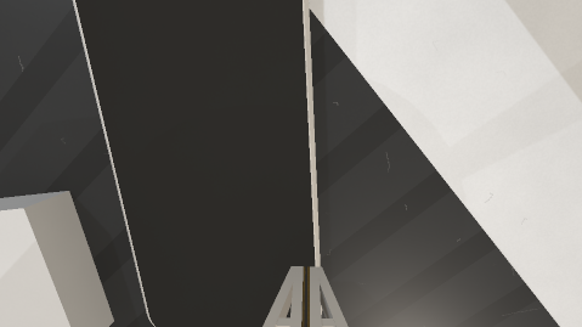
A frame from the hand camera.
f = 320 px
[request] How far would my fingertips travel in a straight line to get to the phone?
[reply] 62 millimeters
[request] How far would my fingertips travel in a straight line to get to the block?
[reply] 98 millimeters
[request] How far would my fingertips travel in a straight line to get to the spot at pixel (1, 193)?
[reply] 129 millimeters
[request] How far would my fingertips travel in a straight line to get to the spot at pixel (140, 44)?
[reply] 96 millimeters
